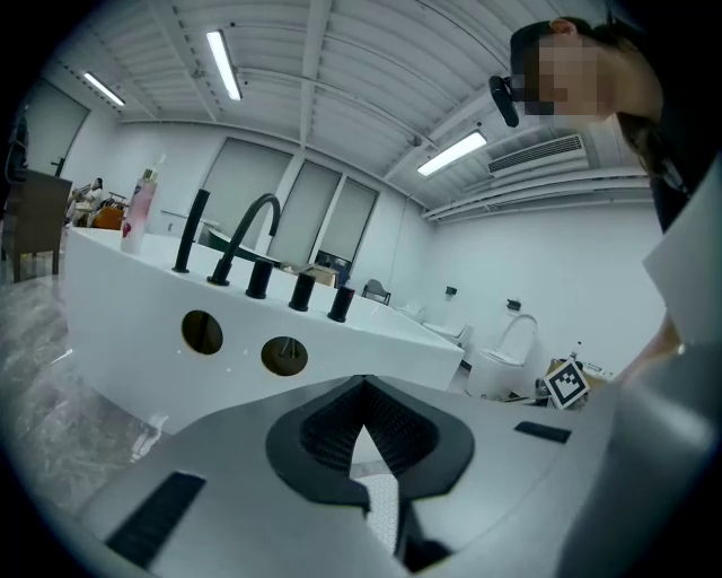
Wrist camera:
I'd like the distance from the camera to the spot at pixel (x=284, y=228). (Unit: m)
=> 2.99 meters
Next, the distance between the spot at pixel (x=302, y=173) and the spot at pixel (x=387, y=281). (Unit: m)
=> 2.83 meters
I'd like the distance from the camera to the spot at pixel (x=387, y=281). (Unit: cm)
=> 364 centimeters
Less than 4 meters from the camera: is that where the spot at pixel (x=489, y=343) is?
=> Yes
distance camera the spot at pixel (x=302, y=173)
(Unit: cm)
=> 289 centimeters
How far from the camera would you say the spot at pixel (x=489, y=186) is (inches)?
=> 79 inches
